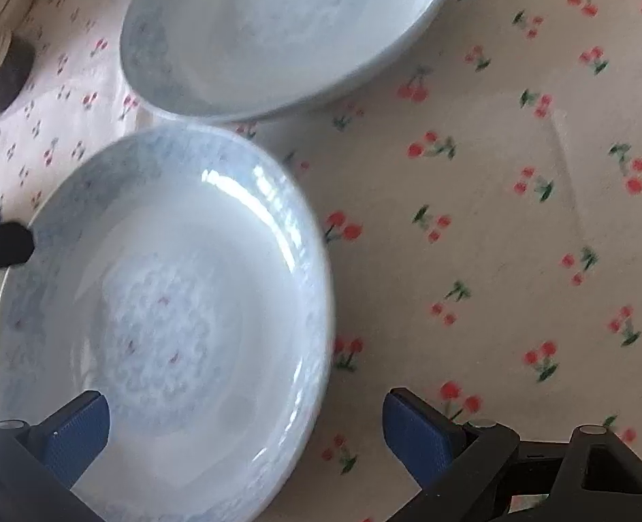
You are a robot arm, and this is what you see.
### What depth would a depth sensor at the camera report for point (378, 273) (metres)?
0.17

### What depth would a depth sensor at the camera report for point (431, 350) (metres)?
0.16

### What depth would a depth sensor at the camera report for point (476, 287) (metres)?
0.16

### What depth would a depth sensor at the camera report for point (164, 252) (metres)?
0.21

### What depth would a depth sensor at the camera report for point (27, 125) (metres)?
0.30

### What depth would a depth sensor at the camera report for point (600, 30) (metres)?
0.16

